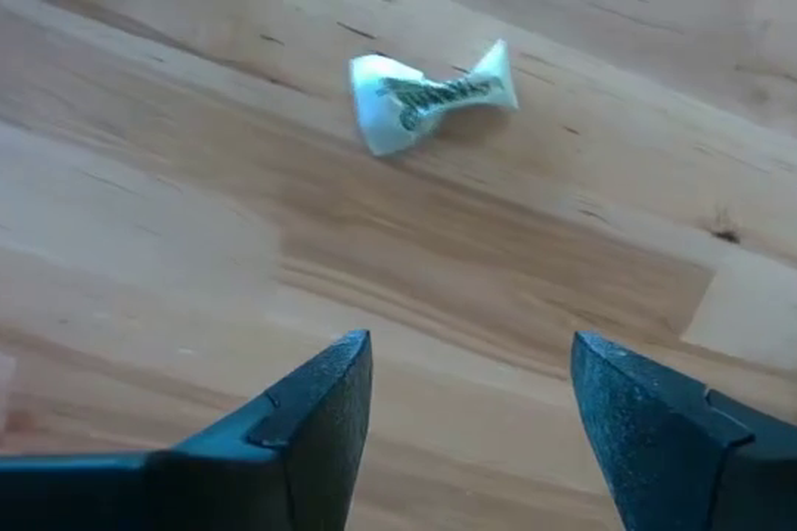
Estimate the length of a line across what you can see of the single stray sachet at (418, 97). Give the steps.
True span ≈ 5.6 cm
Edges: (354, 109), (511, 82)
Span in pixels = √((511 − 354)² + (109 − 82)²) = 159 px
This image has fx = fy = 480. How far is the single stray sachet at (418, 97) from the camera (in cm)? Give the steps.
Distance = focal length × true span ÷ span in pixels = 480 × 5.6 ÷ 159 = 16.9 cm
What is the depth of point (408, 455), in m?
0.212
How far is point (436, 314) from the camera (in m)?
0.197
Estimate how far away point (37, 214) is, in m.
0.176
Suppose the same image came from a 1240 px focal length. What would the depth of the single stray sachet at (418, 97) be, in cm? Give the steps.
Distance = focal length × true span ÷ span in pixels = 1240 × 5.6 ÷ 159 = 43.7 cm
